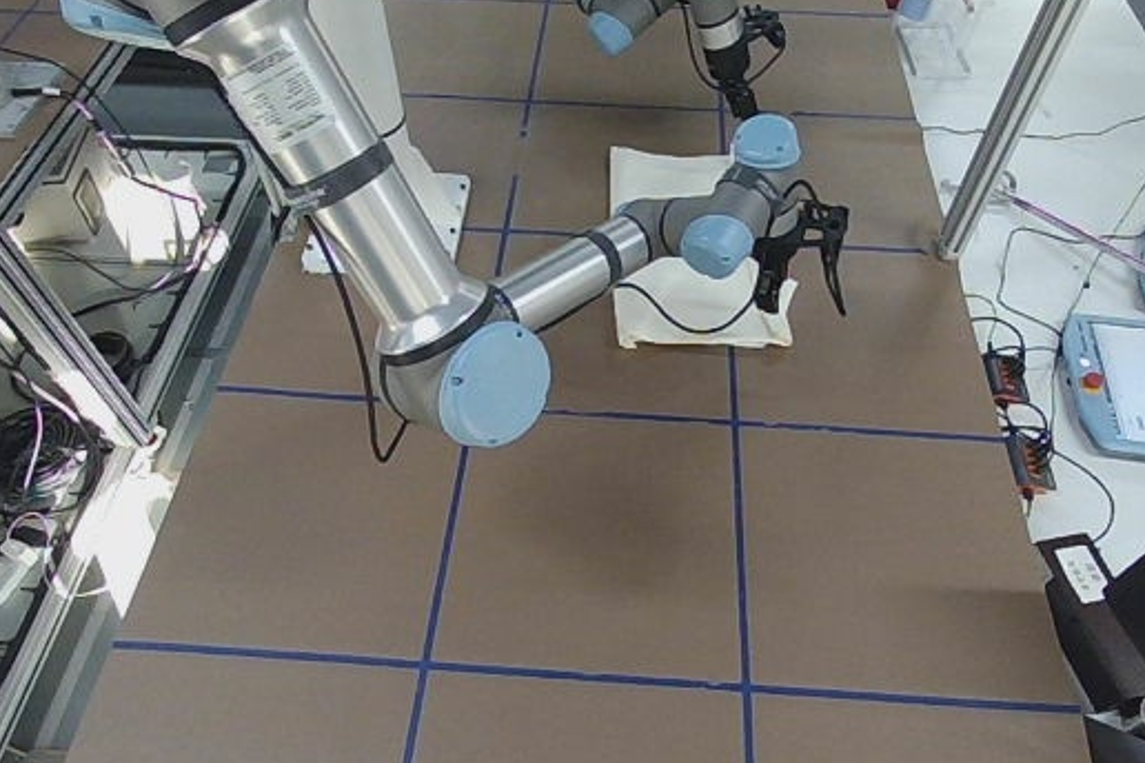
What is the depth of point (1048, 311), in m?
1.506
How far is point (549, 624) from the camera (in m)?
1.051
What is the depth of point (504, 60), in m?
1.790
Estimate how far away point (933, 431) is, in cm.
122.5
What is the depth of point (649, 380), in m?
1.280
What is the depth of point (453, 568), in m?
1.096
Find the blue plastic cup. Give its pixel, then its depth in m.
(915, 3), 1.969 m
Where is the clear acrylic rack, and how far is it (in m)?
(939, 45), 1.975 m
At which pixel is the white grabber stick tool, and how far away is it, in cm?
(1006, 187), 166.6 cm
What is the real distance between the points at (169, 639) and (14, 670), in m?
0.993
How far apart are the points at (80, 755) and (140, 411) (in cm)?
136.5
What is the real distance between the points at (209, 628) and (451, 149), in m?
1.014
